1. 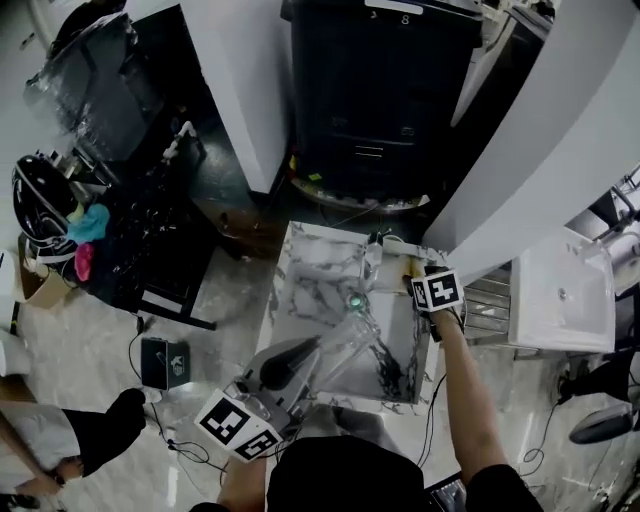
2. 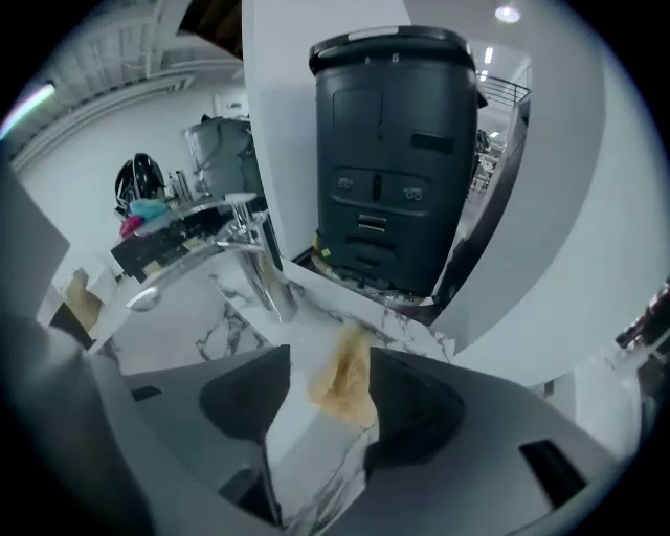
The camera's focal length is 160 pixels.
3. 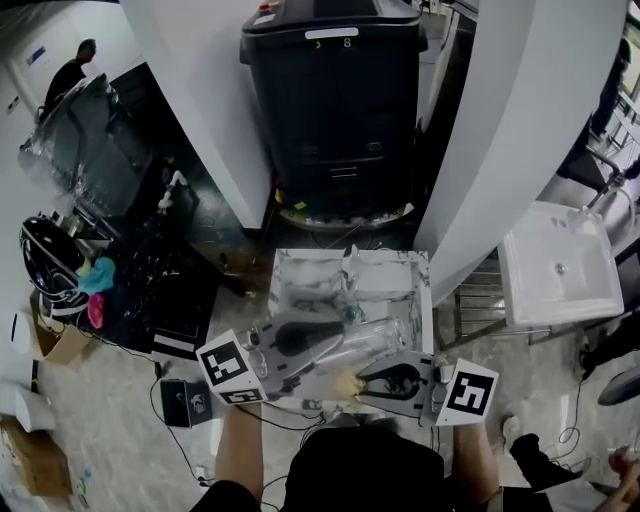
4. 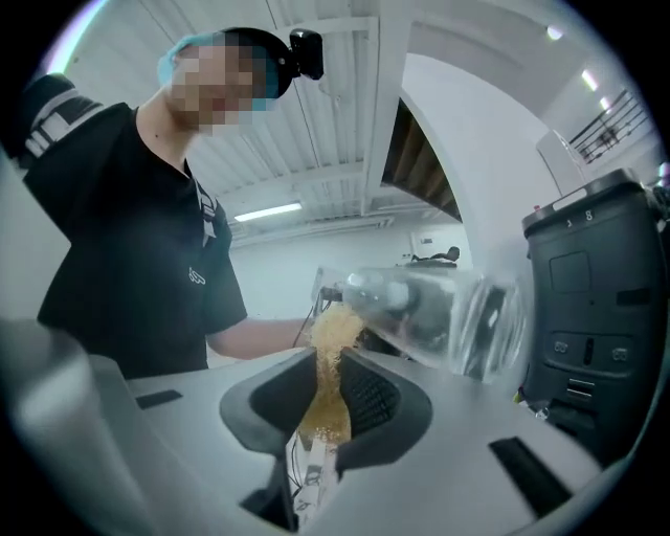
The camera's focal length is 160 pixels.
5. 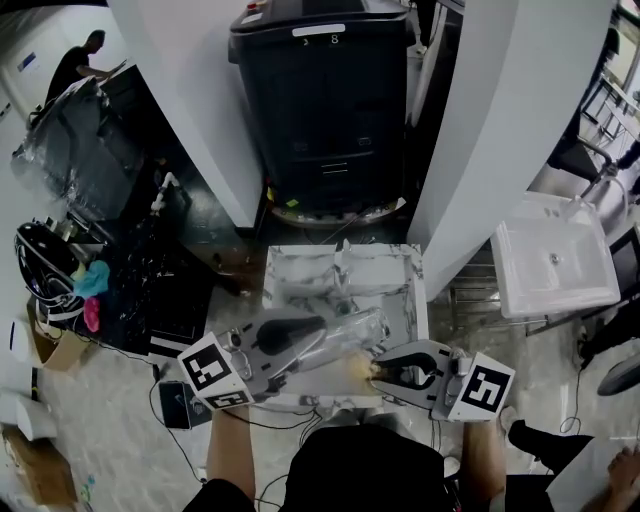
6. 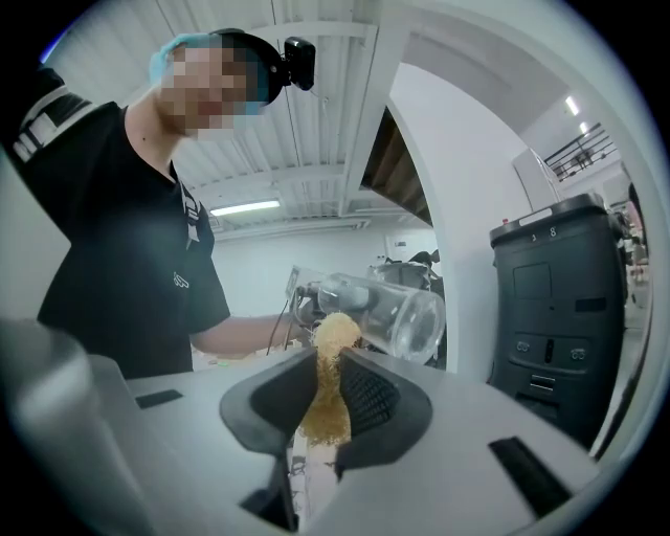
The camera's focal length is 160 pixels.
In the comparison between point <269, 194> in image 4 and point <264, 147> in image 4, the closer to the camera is point <264, 147> in image 4.
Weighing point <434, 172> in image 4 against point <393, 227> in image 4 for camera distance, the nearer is point <434, 172> in image 4.
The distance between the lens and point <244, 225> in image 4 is 3.31 m.
